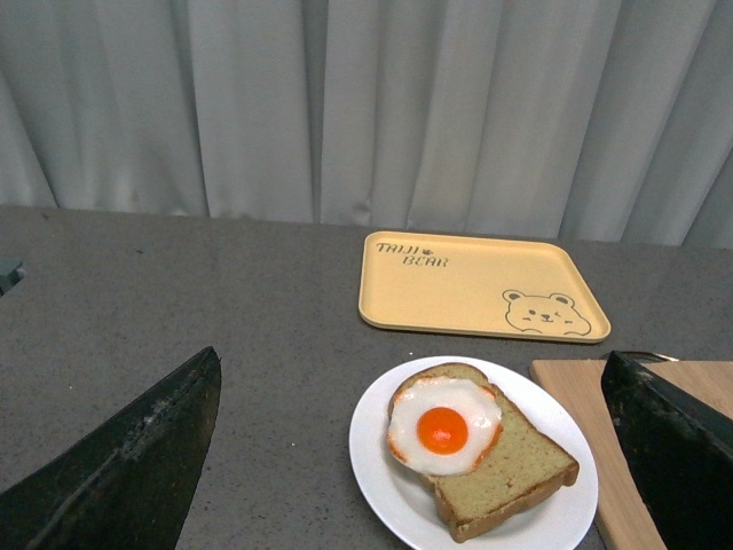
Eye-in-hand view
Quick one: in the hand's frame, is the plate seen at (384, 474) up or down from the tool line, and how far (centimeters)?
down by 24.4
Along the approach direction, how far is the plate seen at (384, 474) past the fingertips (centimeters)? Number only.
15.6
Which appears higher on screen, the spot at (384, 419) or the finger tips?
the finger tips
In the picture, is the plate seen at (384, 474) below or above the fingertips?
below
